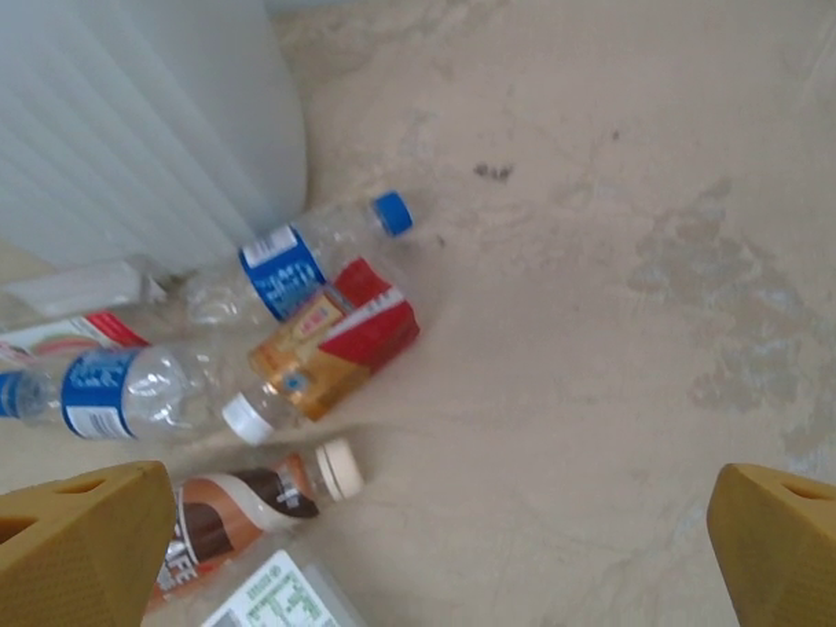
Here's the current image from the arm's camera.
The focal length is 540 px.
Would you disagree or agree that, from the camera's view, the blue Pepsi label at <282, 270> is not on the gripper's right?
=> agree
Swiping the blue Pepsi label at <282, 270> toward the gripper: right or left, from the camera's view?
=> right
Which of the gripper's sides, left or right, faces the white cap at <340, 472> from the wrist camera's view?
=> left
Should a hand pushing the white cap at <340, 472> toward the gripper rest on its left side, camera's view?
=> yes
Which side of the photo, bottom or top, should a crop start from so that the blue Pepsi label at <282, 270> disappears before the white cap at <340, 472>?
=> top
